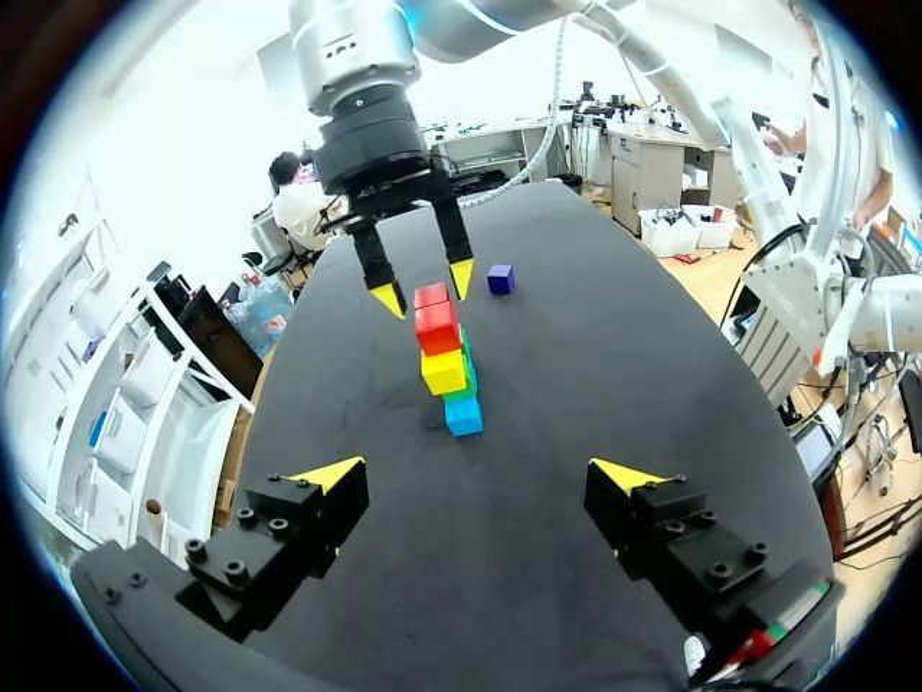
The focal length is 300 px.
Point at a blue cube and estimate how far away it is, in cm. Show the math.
Pixel: (463, 411)
Endpoints: (445, 420), (481, 414)
Apparent size = sqrt((481 - 445)^2 + (420 - 414)^2) = 36 px
Actual size ≈ 3.4 cm
Distance from the camera = focal length * actual size / apparent size = 300 * 3.4 / 36 = 28.3 cm
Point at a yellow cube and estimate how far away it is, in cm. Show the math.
Pixel: (442, 371)
Endpoints: (423, 374), (464, 370)
Apparent size = sqrt((464 - 423)^2 + (374 - 370)^2) = 41 px
Actual size ≈ 3.4 cm
Distance from the camera = focal length * actual size / apparent size = 300 * 3.4 / 41 = 24.9 cm
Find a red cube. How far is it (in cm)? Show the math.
Pixel: (437, 320)
Endpoints: (431, 306), (443, 352)
Apparent size = sqrt((443 - 431)^2 + (352 - 306)^2) = 48 px
Actual size ≈ 3.9 cm
Distance from the camera = focal length * actual size / apparent size = 300 * 3.9 / 48 = 24.4 cm
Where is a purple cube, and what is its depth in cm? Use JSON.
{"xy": [500, 280], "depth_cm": 41.9}
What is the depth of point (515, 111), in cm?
214.0
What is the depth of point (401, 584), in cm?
20.2
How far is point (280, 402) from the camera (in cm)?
37.7
